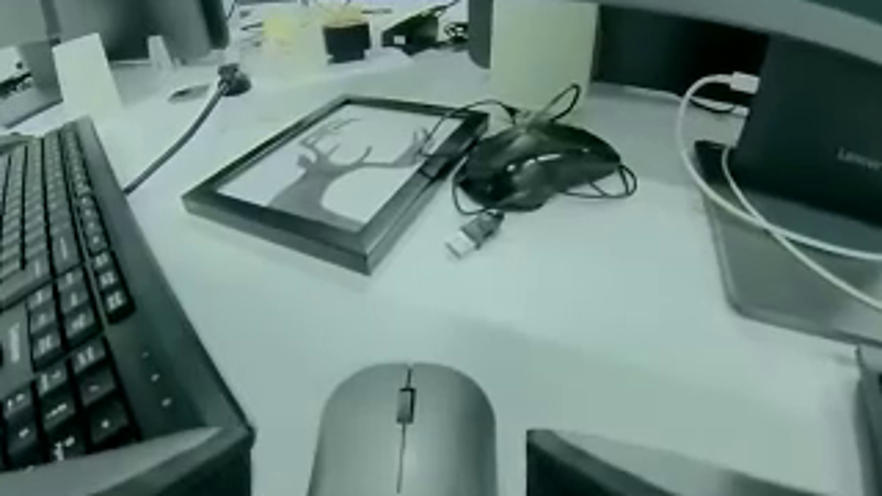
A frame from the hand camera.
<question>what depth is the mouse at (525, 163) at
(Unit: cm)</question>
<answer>Maybe 24.4 cm.</answer>
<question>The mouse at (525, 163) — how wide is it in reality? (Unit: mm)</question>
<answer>My estimate is 49 mm.</answer>
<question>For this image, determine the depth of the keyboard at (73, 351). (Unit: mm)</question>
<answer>Approximately 156 mm.</answer>
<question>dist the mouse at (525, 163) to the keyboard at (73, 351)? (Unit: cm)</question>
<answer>Somewhere around 25.8 cm.</answer>
